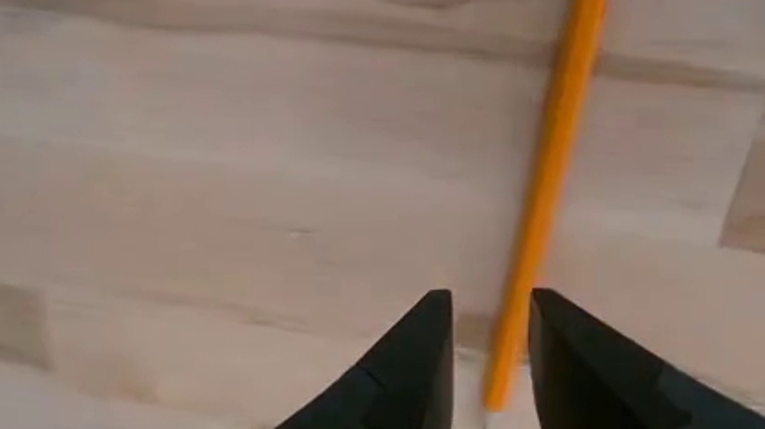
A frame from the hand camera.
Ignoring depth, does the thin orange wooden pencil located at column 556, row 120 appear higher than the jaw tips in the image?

Yep.

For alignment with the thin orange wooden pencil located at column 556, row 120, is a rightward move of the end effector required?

Yep.

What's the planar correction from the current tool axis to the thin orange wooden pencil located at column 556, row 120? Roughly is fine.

0.02 meters to the right / 0.03 meters up.

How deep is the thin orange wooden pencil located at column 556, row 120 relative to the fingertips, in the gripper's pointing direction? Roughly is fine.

0.05 meters.

